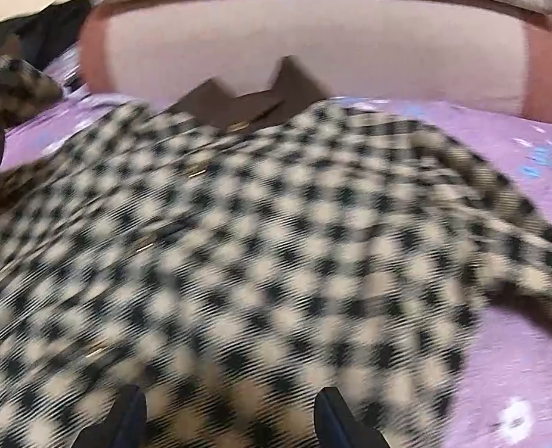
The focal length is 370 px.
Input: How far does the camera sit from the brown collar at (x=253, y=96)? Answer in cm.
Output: It's about 41.2 centimetres away.
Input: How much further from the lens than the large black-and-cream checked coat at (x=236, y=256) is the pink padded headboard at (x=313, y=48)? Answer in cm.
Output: 22.3 centimetres more distance.
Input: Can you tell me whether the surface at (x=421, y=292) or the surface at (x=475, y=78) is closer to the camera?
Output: The surface at (x=421, y=292), I think.
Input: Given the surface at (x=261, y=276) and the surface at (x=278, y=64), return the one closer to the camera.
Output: Should be the surface at (x=261, y=276).
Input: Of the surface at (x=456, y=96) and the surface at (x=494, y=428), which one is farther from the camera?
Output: The surface at (x=456, y=96) sits farther back.
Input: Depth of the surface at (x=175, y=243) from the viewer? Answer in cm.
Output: It's about 23.3 centimetres away.
